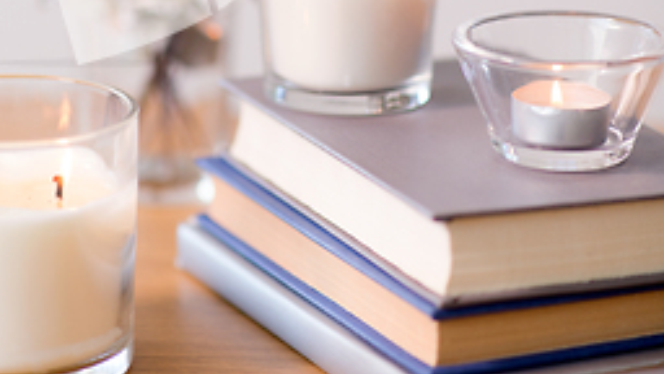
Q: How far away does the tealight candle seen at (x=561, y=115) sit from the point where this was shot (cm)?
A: 81.0 cm
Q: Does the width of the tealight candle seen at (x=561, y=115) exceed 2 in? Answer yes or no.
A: no
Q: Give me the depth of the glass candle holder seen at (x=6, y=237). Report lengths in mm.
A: 778 mm
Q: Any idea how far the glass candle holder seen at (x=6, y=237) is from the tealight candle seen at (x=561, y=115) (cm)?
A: 21.1 cm
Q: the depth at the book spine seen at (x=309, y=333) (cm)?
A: 83.3 cm
